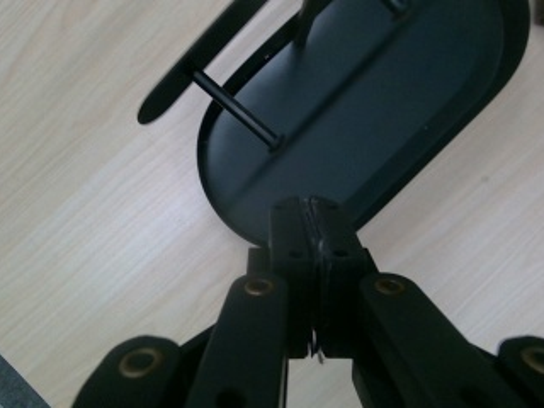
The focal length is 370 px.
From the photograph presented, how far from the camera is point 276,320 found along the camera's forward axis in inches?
2.49

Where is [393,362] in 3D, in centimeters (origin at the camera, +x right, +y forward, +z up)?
(1.9, 5.8, -2.5)

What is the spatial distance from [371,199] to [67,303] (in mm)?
272

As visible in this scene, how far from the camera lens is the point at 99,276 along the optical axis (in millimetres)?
310

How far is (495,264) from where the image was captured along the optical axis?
1.037 feet

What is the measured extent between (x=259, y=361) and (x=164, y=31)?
315mm

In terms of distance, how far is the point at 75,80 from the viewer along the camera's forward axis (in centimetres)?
30.6

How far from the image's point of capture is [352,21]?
0.304 metres

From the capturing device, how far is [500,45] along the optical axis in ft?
1.012

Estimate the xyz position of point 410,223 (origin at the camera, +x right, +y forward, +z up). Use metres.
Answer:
(0.117, 0.313, -0.017)

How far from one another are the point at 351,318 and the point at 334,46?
0.900 ft

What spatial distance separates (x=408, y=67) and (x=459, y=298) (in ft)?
0.659

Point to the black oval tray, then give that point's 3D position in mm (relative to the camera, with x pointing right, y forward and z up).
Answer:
(383, 109), at (93, 309, 79)

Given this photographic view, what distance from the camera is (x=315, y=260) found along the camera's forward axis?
0.083 metres

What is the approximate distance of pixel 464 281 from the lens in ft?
1.037
